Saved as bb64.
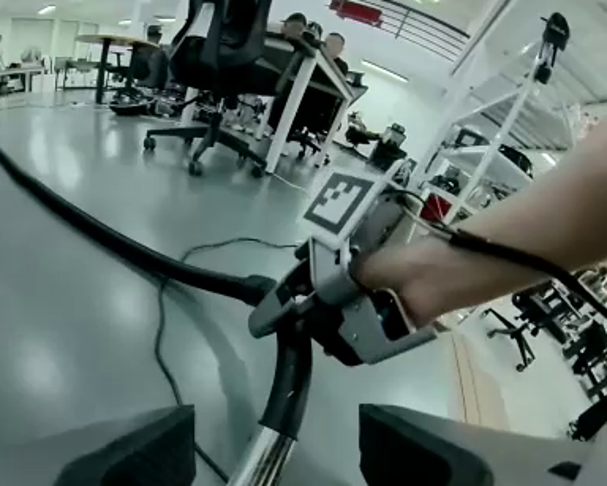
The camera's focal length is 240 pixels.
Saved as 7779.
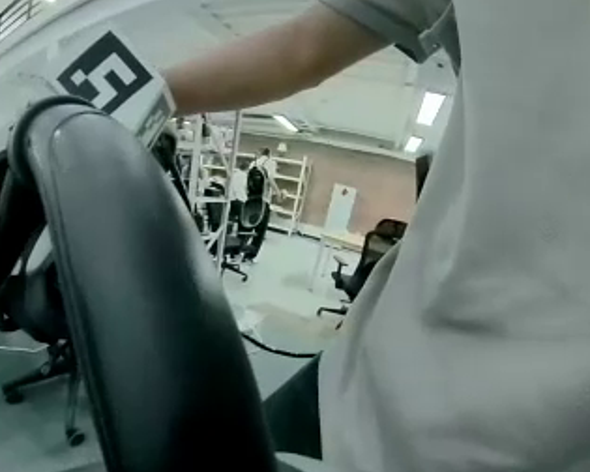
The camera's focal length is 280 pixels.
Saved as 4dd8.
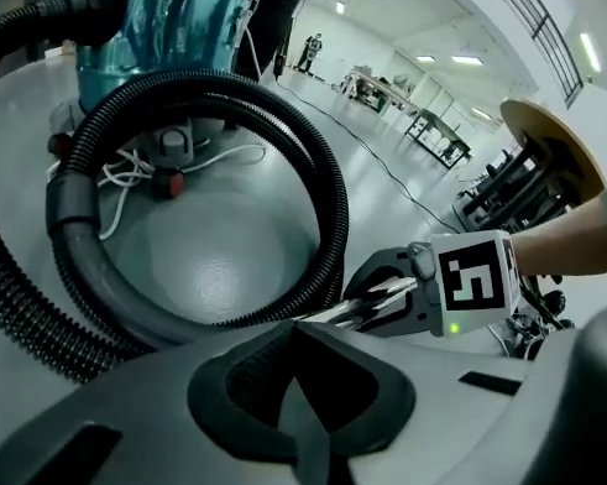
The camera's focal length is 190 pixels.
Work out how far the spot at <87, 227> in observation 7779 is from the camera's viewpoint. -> approximately 9 cm
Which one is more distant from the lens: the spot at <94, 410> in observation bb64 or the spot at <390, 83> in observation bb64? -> the spot at <390, 83> in observation bb64
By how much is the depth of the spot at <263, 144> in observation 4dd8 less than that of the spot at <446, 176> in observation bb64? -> 180 cm
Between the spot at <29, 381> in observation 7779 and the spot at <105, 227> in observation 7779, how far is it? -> approximately 132 cm
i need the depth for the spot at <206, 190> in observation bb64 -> approximately 91 cm
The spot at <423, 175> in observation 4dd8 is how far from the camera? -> approximately 122 cm
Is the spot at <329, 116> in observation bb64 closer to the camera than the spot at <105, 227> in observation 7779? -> no
